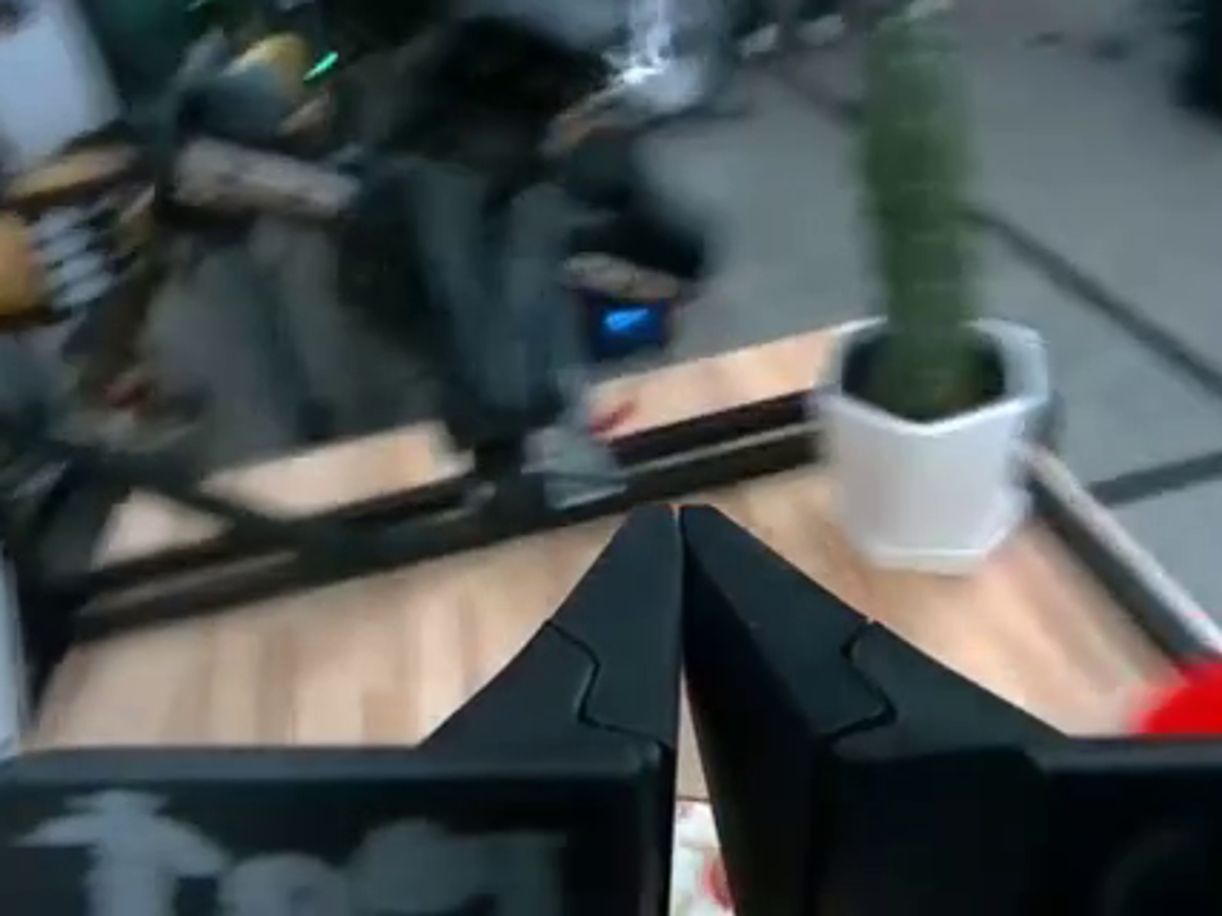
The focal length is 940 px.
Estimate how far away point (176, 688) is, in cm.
65.8
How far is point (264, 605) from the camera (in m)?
0.71
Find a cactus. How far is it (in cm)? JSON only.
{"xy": [920, 385], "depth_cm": 58.8}
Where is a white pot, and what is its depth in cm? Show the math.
Location: (928, 476)
Edges: (825, 446), (1023, 446)
Apparent span = 1023 - 825 = 198 px
True span ≈ 12.2 cm
Depth = focal length × true span / apparent span = 940 × 12.2 / 198 = 57.9 cm
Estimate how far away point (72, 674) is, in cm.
68.8
